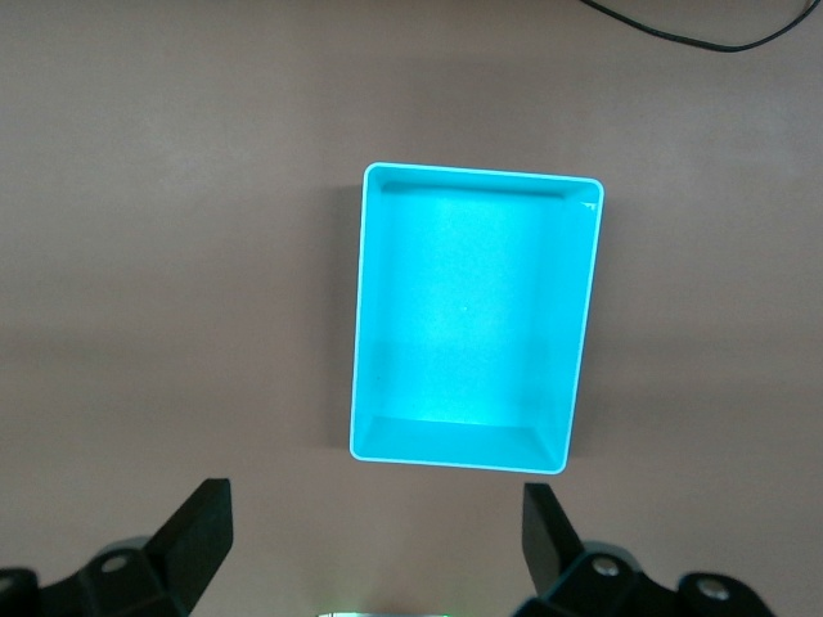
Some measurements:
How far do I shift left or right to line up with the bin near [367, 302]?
Left by 1.5 inches
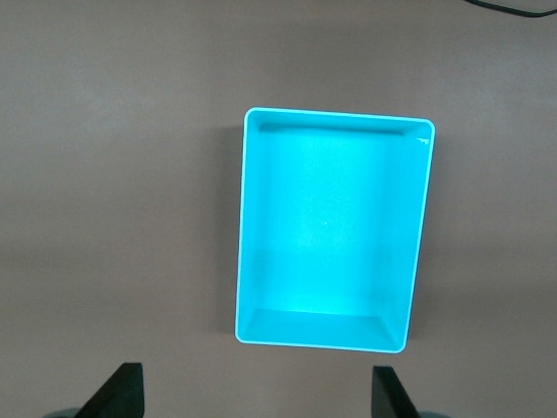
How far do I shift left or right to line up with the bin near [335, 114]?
Right by 2.9 inches
